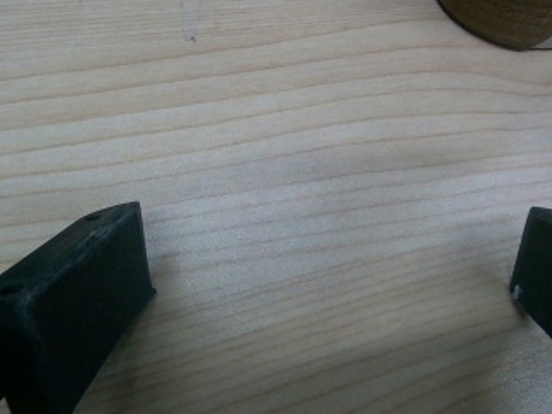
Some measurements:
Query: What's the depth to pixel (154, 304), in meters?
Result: I'd say 0.096 meters.
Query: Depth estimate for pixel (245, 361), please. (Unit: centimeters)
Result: I'd estimate 8.9 centimeters.
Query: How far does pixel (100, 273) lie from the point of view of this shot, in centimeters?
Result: I'd estimate 6.9 centimeters.
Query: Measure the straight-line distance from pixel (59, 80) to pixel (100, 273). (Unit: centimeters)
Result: My estimate is 9.0 centimeters.
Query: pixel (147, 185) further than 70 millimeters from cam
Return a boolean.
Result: True
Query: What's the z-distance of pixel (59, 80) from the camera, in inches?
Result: I'd estimate 5.1 inches.
